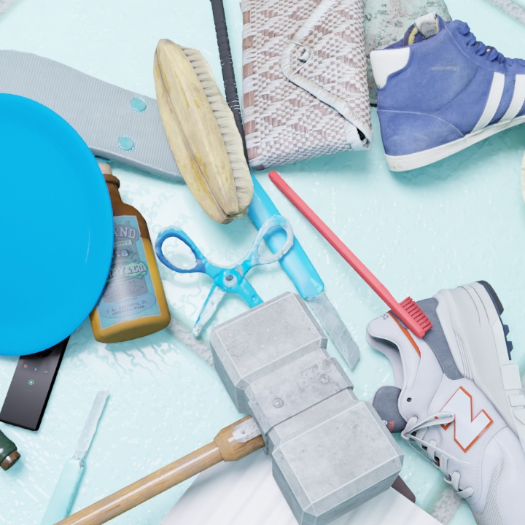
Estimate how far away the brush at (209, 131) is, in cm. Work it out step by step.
Opposite edges: (166, 39), (232, 220)
Real size parallel to the image plane: about 17.4 cm
Size in pixels = sqrt((232 - 166)^2 + (220 - 39)^2) = 193 px
Focal length: about 670 px
Distance from the camera = focal length * real size / size in pixels = 670 * 17.4 / 193 = 60.4 cm
